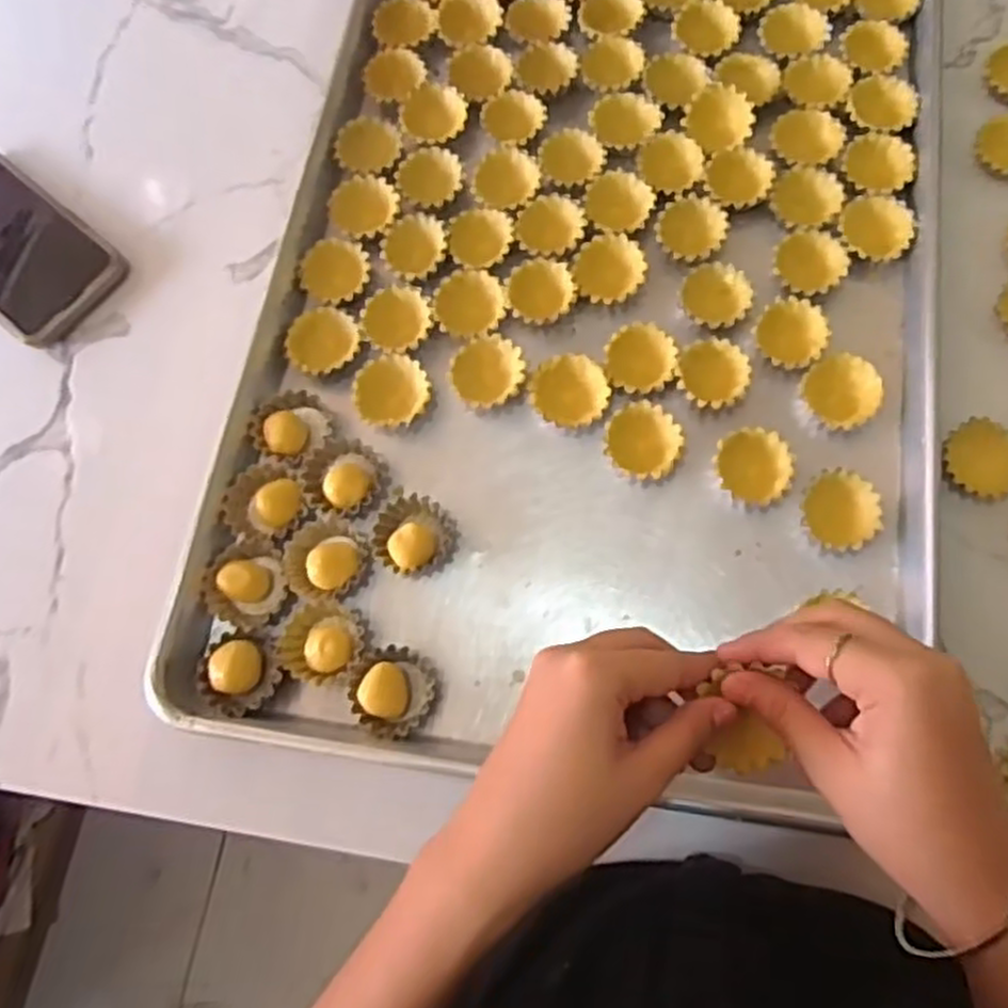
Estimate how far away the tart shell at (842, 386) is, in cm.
47.0
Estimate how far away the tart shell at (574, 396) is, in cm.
47.9
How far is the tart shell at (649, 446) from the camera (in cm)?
46.8
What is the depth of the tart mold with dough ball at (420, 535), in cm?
45.6
